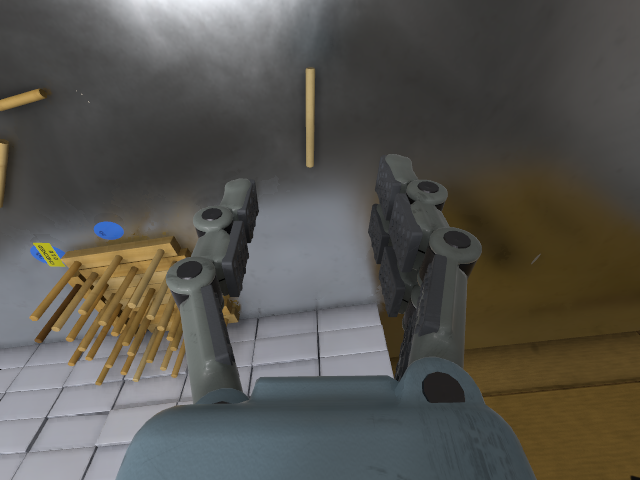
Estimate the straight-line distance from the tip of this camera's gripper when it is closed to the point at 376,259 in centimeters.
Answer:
3.9

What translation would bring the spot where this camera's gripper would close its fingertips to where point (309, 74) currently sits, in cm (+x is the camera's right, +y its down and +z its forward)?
(-0.8, -13.8, 14.3)

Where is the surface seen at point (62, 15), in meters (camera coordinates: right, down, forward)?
(-0.218, -0.190, 0.261)

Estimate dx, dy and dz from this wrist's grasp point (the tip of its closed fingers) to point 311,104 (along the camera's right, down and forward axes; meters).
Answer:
(-0.007, -0.118, 0.160)

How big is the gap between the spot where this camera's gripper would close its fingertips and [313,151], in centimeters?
21.1

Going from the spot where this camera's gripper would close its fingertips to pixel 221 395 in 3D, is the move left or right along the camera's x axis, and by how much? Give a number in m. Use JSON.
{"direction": "left", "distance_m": 0.020}

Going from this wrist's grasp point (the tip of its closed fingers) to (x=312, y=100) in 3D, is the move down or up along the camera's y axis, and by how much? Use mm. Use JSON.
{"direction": "up", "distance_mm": 121}

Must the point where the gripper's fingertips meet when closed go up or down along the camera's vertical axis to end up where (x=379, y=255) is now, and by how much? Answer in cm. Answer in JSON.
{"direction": "down", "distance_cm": 2.4}

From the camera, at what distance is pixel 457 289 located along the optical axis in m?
0.082

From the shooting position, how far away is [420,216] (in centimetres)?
10.1

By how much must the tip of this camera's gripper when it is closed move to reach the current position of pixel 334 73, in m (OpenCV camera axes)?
(0.016, -0.143, 0.151)

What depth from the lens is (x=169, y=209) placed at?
39.1 cm

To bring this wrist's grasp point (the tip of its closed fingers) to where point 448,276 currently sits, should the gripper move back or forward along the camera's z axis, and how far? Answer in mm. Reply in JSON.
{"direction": "back", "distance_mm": 63}

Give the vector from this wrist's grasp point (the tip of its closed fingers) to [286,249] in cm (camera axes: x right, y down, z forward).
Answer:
(-4.6, 3.0, 29.7)

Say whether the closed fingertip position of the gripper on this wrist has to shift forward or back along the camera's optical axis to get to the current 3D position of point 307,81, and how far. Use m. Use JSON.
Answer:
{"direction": "forward", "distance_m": 0.148}

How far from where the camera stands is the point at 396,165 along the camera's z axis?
128 millimetres

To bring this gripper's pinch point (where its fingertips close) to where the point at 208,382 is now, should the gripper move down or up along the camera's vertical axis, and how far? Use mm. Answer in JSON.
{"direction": "down", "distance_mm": 51}

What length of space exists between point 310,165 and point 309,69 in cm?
9.7
